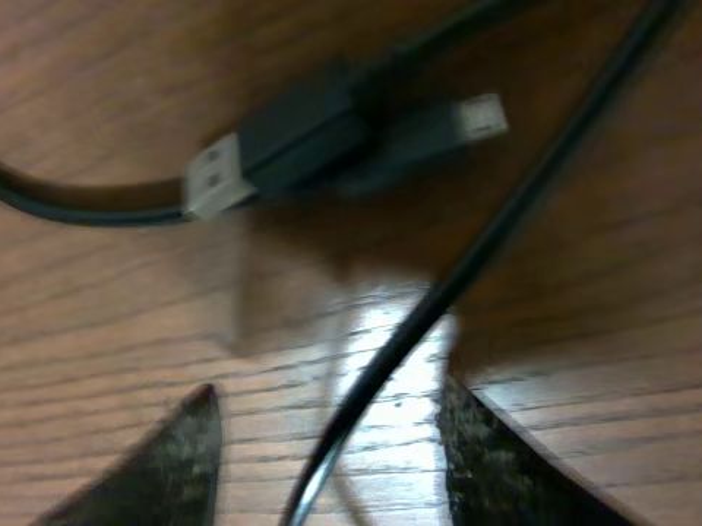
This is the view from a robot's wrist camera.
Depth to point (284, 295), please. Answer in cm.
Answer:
10
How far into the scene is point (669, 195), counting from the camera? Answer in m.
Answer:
0.08
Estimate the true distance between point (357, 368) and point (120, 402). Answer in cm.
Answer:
6
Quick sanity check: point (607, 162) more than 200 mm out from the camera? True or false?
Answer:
false
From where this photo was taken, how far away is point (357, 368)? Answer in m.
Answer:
0.10
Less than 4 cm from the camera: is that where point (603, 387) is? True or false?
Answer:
false
